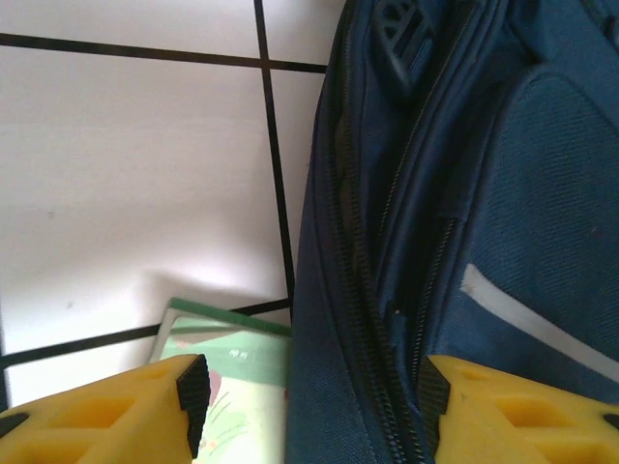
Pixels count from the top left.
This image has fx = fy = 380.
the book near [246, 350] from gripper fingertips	2.3 inches
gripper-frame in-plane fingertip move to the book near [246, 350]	left 1.0 inches and down 1.3 inches
